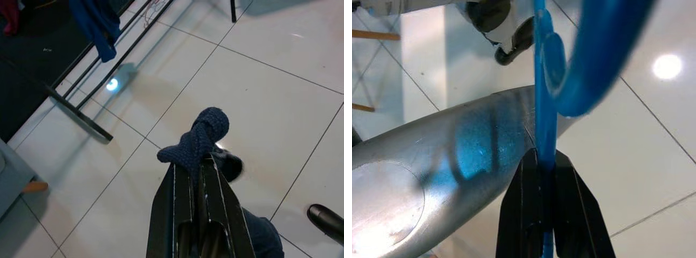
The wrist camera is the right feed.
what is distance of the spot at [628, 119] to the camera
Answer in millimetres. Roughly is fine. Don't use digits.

six hundred seventy-five millimetres

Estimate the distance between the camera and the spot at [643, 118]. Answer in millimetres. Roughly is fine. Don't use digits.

six hundred sixty millimetres

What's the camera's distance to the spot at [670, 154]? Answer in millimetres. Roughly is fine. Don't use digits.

six hundred sixty-two millimetres

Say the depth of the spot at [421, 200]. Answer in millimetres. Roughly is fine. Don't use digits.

one hundred twenty-seven millimetres

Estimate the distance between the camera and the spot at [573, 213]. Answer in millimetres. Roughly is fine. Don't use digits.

sixty-eight millimetres

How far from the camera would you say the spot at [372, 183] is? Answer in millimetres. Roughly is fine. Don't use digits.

one hundred twenty-two millimetres

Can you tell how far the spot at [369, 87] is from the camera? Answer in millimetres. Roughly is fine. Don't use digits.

one thousand eleven millimetres

